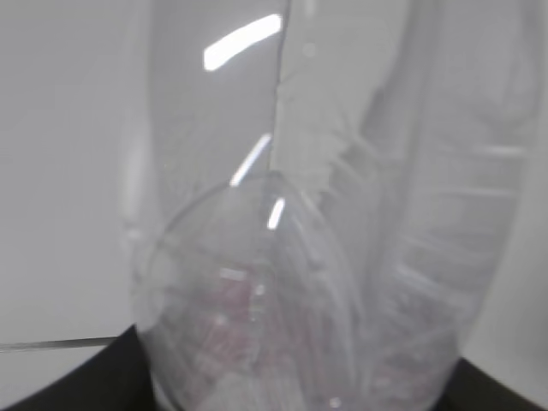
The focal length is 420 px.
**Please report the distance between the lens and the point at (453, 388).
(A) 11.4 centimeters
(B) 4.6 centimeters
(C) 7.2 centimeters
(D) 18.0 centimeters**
C

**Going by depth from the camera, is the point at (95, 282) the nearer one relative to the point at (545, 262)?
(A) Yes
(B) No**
B

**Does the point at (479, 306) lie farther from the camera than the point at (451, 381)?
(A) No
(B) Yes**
B

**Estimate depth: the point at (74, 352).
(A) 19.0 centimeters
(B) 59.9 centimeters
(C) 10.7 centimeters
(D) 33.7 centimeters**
D

